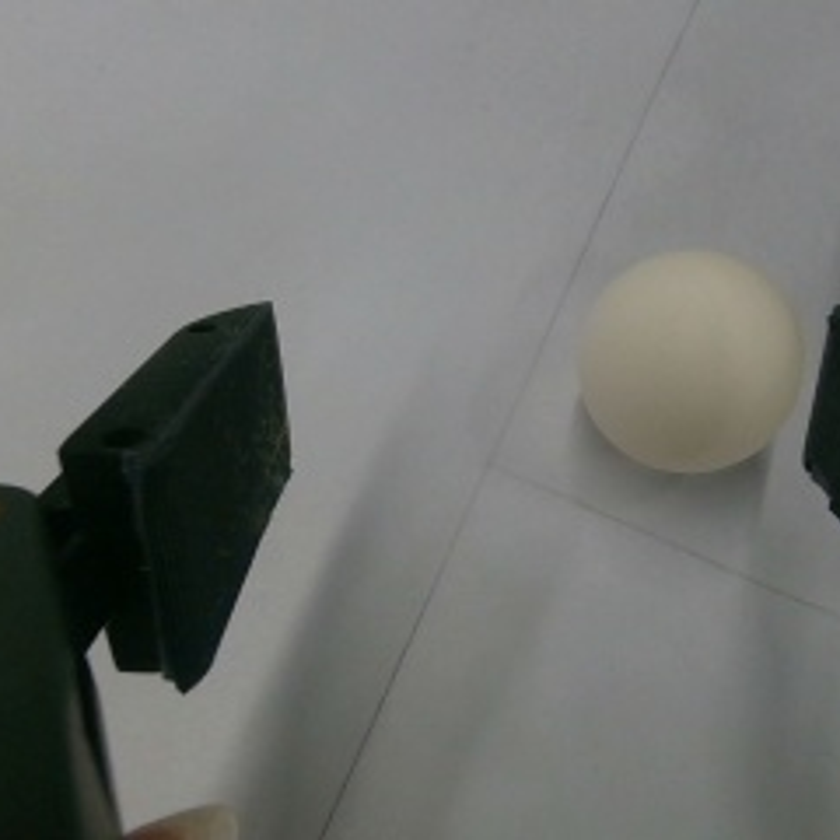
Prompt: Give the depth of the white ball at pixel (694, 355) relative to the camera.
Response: roughly 121 mm

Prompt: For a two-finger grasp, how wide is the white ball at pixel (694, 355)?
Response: roughly 37 mm

